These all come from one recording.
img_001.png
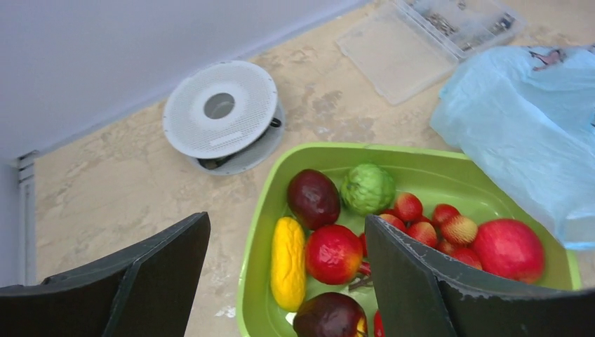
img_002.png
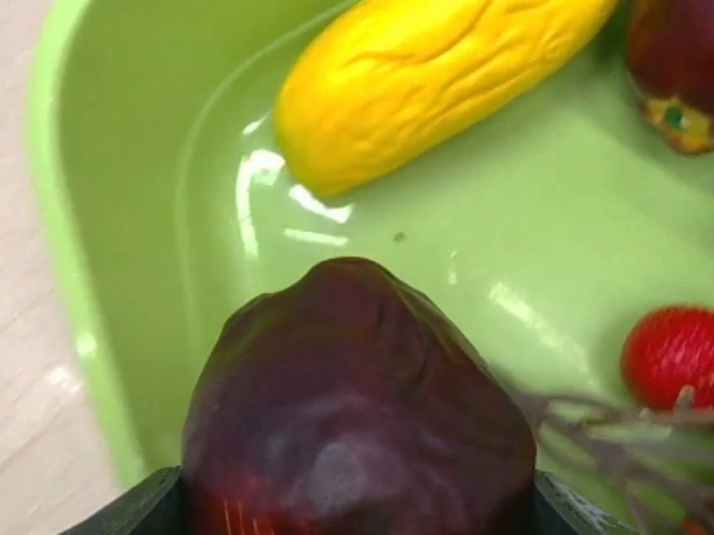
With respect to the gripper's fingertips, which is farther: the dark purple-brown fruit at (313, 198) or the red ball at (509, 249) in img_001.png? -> the red ball
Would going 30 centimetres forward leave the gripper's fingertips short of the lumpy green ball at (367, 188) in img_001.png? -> no
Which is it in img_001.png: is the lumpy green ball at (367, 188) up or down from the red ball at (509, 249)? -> up
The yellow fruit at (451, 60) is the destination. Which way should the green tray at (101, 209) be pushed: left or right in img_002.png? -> right
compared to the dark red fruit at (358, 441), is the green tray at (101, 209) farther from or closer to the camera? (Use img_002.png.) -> farther
